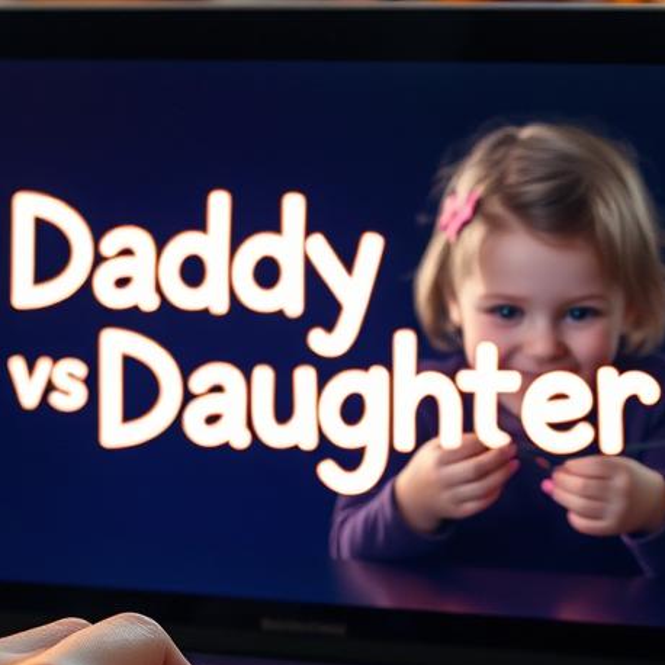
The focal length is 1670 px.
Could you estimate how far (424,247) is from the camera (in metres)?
0.76

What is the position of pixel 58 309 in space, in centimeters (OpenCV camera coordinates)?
(-13, -1, 80)

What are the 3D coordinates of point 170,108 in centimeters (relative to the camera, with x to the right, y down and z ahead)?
(-8, -11, 80)

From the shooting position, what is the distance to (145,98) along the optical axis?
0.80 meters

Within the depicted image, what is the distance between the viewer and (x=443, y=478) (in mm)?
755

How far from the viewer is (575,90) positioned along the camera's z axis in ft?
2.45

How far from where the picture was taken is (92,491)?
2.61 feet

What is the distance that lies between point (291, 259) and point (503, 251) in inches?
3.9

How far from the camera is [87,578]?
2.60 ft

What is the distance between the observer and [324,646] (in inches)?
29.9

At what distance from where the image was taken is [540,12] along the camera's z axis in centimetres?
75

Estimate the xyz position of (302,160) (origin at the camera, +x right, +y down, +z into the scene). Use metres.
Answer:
(-0.01, -0.08, 0.78)

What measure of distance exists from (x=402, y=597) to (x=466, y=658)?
0.04m

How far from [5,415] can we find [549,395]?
0.87 ft

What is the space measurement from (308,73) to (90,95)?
11 centimetres

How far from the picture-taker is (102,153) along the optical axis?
2.64 feet

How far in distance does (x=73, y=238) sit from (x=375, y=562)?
0.21 meters

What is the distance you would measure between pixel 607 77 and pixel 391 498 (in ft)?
0.69
